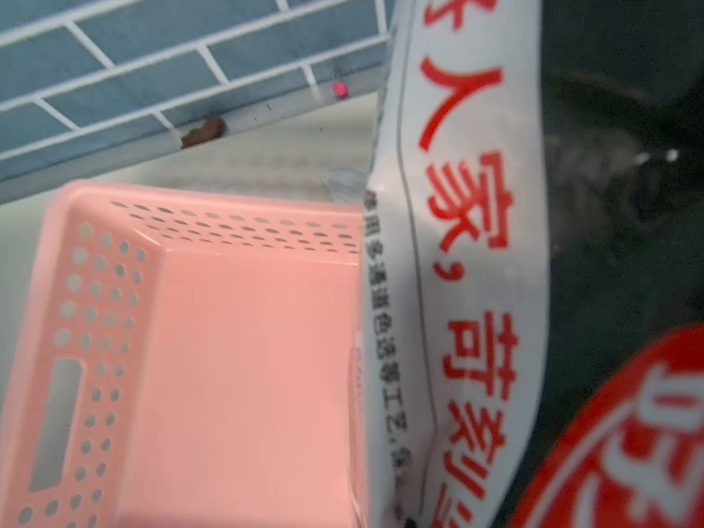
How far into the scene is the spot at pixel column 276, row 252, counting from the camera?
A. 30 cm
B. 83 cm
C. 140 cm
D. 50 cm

A. 30 cm

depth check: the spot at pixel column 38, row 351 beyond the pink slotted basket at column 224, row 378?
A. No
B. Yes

A. No

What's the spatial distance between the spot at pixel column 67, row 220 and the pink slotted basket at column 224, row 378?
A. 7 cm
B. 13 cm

B. 13 cm

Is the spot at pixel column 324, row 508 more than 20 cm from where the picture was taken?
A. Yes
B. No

A. Yes

